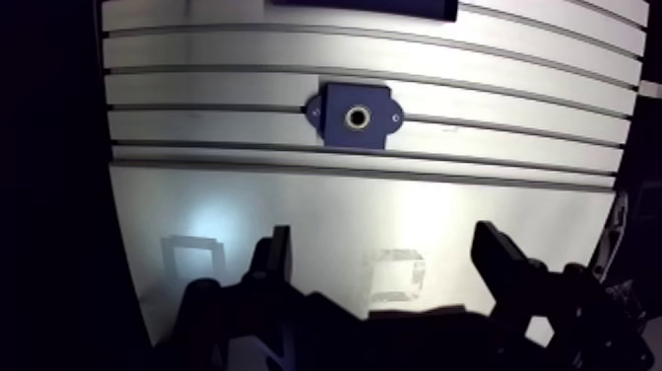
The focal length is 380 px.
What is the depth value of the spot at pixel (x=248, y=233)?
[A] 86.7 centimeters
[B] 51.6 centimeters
B
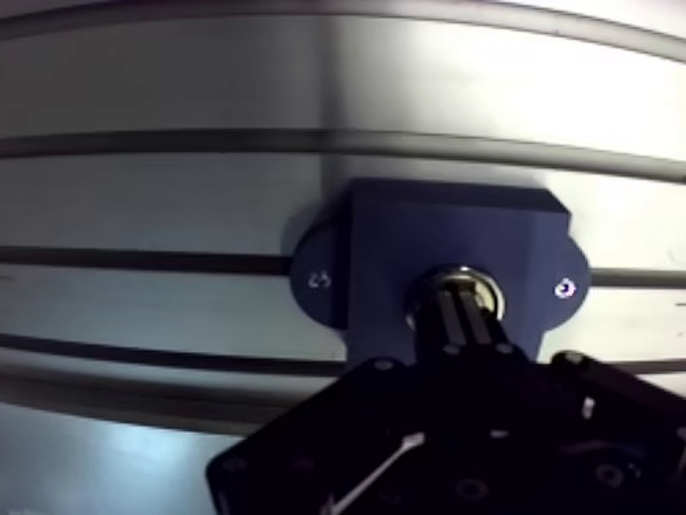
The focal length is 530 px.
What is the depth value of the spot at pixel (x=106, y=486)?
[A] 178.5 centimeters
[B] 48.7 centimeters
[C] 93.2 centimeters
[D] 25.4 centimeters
D
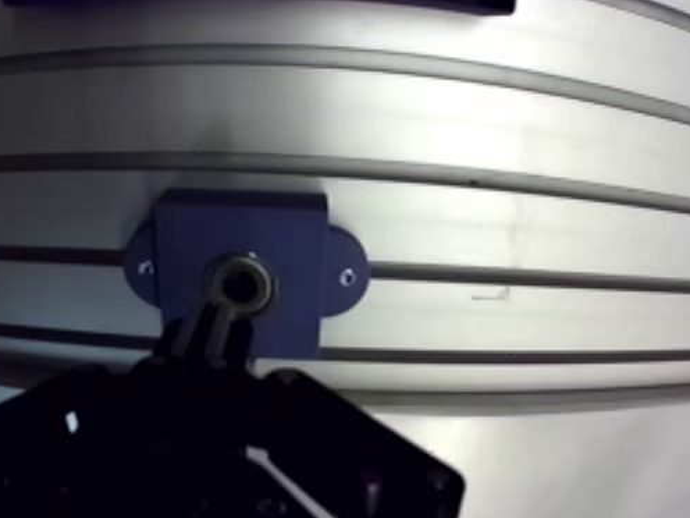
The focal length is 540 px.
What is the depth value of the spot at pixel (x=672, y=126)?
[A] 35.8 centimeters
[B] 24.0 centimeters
B
